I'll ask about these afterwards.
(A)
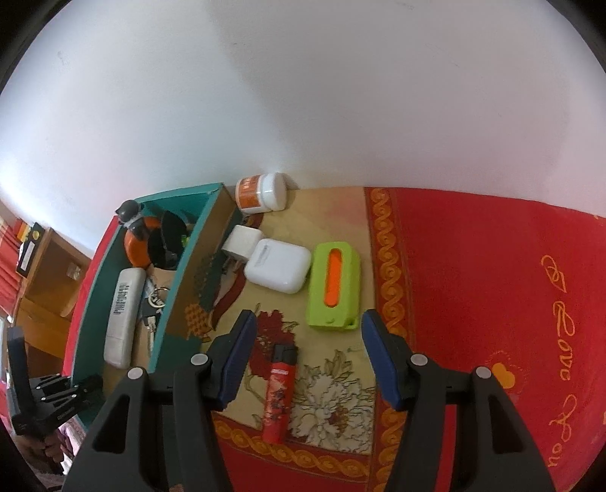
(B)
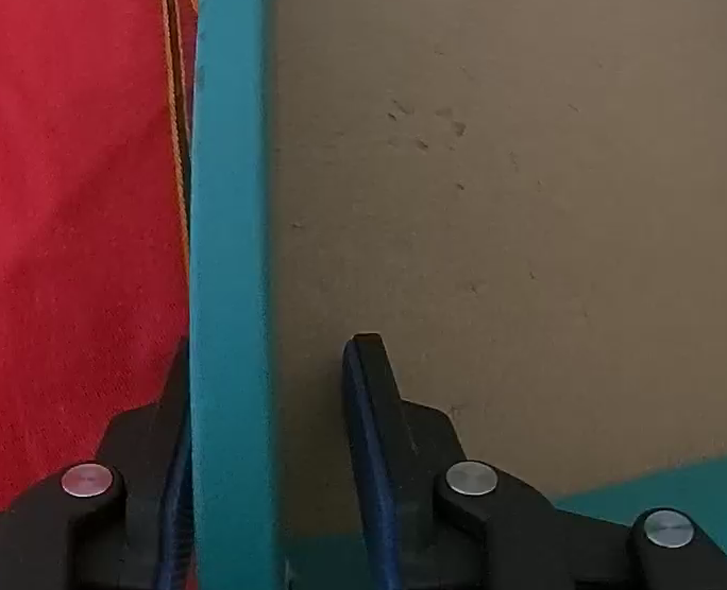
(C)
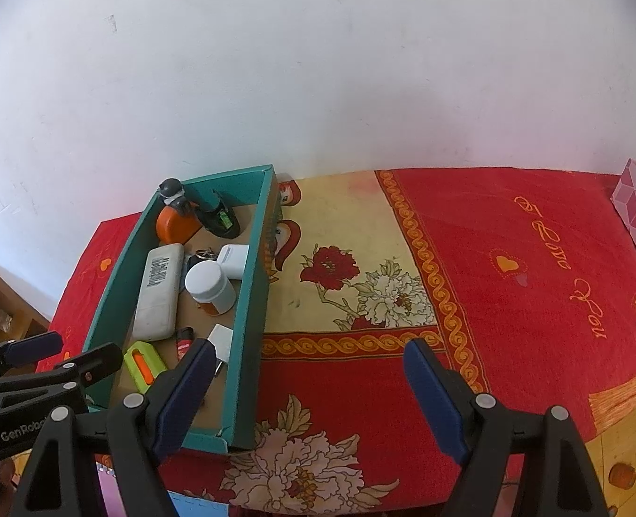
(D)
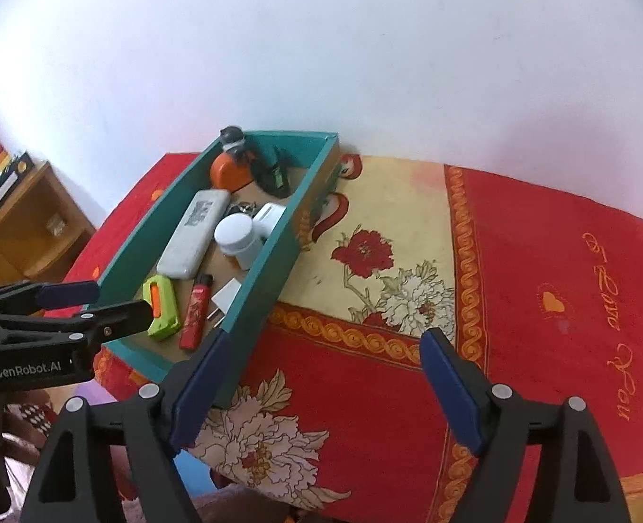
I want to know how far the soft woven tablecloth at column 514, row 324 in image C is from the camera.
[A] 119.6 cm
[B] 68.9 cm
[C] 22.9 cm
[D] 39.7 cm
[C] 22.9 cm
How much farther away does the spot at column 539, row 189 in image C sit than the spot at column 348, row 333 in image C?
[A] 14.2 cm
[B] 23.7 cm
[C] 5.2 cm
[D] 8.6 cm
[D] 8.6 cm
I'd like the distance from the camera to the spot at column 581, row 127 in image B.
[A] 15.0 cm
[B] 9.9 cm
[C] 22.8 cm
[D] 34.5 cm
[A] 15.0 cm
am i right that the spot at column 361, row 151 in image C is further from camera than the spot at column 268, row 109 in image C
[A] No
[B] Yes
[B] Yes
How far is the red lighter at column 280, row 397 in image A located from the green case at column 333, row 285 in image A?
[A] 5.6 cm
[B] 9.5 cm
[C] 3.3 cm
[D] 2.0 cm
[B] 9.5 cm
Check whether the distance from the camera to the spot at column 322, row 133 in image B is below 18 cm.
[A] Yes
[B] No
[A] Yes
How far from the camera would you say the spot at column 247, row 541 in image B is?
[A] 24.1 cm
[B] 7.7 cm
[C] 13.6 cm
[B] 7.7 cm
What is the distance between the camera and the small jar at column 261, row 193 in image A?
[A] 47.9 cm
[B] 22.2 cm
[B] 22.2 cm
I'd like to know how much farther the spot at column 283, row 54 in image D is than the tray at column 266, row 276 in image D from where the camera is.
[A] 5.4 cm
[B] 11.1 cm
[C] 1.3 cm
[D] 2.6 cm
[A] 5.4 cm
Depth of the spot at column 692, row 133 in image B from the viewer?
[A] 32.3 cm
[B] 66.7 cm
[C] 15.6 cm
[C] 15.6 cm
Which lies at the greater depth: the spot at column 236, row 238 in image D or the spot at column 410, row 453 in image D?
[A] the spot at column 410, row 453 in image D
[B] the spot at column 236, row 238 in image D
[B] the spot at column 236, row 238 in image D
